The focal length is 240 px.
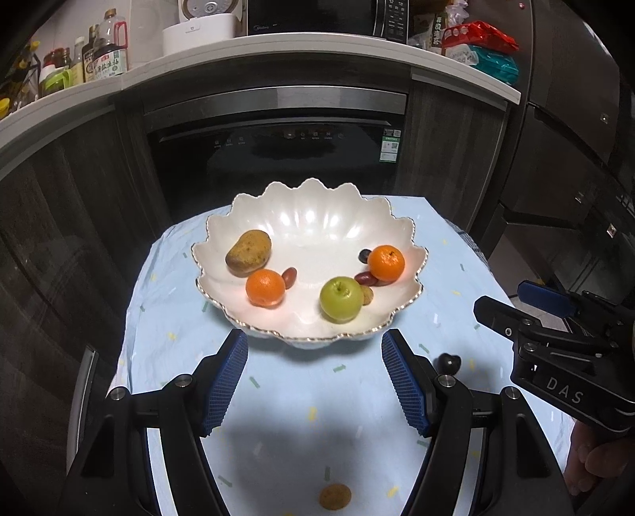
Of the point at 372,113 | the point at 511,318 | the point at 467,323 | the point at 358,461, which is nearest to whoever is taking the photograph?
the point at 511,318

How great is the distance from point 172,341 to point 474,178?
79.2 centimetres

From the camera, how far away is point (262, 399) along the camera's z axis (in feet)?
0.70

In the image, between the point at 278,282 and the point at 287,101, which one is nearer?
the point at 278,282

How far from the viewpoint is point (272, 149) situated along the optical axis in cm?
48.6

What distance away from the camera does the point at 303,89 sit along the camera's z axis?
1.277 ft

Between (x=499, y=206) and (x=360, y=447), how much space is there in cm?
72.6

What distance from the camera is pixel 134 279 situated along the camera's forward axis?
1.462 ft

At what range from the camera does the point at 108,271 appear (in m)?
0.36

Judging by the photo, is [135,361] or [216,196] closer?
[135,361]

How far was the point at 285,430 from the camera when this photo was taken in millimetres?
193

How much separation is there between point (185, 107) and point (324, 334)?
507 millimetres

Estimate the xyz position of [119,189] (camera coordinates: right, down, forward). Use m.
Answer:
(-0.416, -0.170, 0.382)

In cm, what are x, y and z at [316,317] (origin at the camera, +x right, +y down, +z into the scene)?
(0.2, 5.5, 27.8)

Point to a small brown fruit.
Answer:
(335, 496)

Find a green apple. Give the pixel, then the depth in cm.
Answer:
(341, 299), 25.1 cm

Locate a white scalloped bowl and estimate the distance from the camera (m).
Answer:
(318, 214), 0.388 m

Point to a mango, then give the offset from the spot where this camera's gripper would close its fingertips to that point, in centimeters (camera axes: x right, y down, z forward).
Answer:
(249, 253), offset (-8.2, -5.5, 17.2)

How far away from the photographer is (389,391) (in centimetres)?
22.1

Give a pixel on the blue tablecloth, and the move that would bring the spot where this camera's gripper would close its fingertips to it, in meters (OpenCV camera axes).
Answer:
[278,397], offset (-0.035, 0.092, 0.087)

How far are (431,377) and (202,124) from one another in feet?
1.84

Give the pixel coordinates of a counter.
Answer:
(254,52)

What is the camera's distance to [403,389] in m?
0.08
